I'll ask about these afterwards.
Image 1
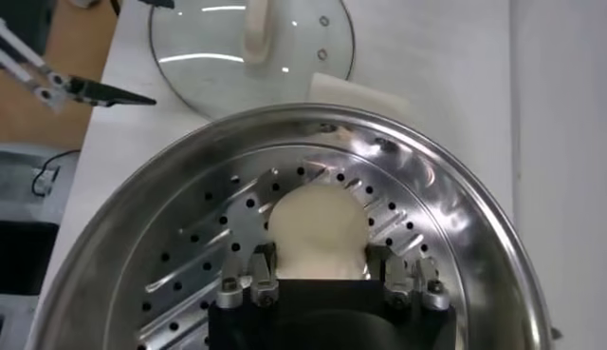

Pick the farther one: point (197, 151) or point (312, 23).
Point (312, 23), by depth.
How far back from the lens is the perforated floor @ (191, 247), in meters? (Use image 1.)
I'd say 0.236m.
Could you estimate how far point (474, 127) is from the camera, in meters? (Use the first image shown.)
I'd estimate 0.467m.
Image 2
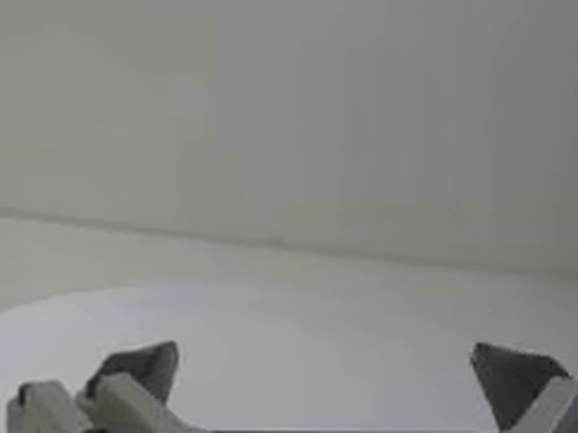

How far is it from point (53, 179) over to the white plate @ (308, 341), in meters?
Estimated: 0.267m.
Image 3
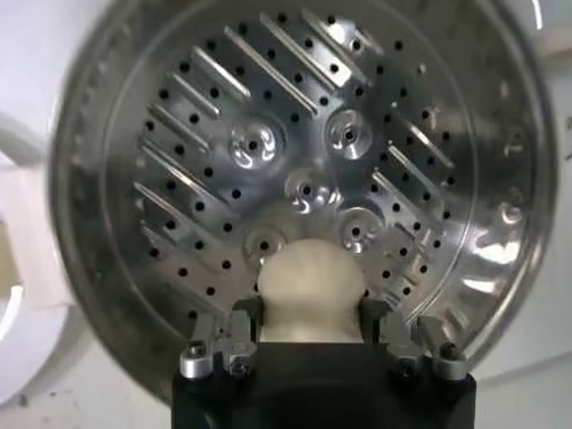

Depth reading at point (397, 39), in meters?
0.275m from the camera.
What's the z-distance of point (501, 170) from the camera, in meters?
About 0.274m from the camera.
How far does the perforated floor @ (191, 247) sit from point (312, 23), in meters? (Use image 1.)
~0.356m
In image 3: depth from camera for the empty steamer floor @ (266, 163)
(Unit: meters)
The depth is 0.269m.
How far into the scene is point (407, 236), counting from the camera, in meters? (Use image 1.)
That's 0.263m.
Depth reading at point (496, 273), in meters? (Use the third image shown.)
Point (496, 273) sits about 0.260m away.
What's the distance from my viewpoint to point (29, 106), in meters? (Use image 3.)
Point (29, 106) sits about 0.364m away.
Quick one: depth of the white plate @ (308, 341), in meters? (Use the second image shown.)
Roughly 0.425m.
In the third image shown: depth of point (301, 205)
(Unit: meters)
0.277m from the camera.
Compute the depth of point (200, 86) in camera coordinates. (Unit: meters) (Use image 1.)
0.402m or so.
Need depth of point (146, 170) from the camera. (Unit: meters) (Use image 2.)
Estimated at 0.589m.
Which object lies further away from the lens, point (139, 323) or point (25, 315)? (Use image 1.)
Point (25, 315) lies farther out.
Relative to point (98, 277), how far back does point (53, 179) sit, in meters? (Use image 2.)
Just about 0.087m.
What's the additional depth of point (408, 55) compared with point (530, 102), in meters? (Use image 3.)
That's about 0.043m.
